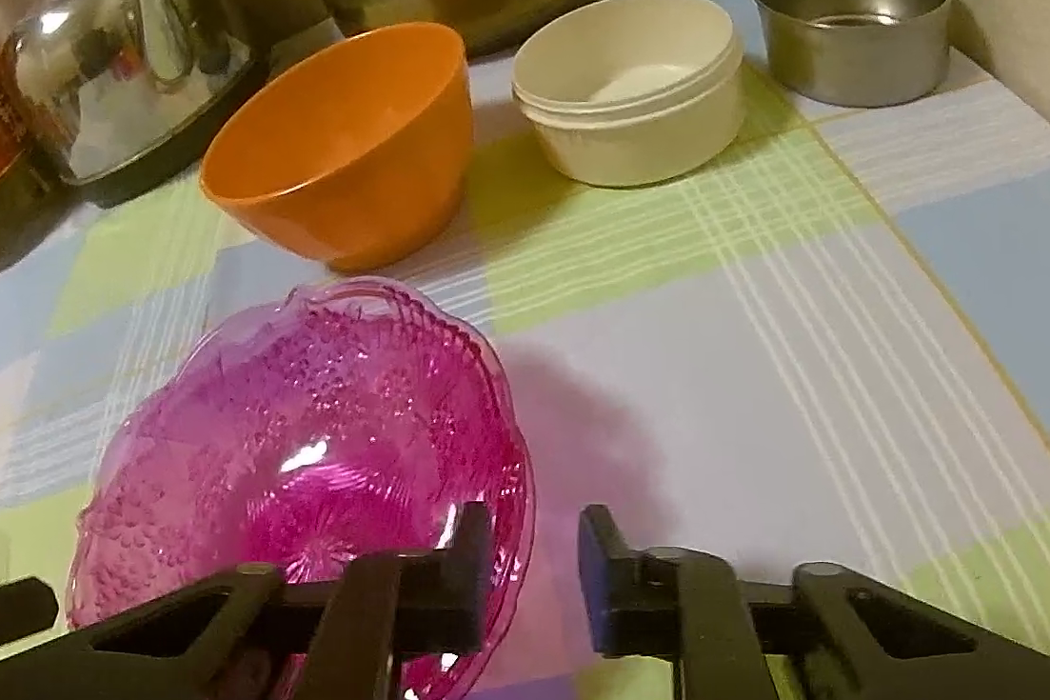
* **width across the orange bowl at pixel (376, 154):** 12.2 cm.
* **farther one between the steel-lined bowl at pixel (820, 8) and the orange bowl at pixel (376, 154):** The steel-lined bowl.
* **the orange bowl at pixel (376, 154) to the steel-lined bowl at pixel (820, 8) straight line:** 27.9 cm.
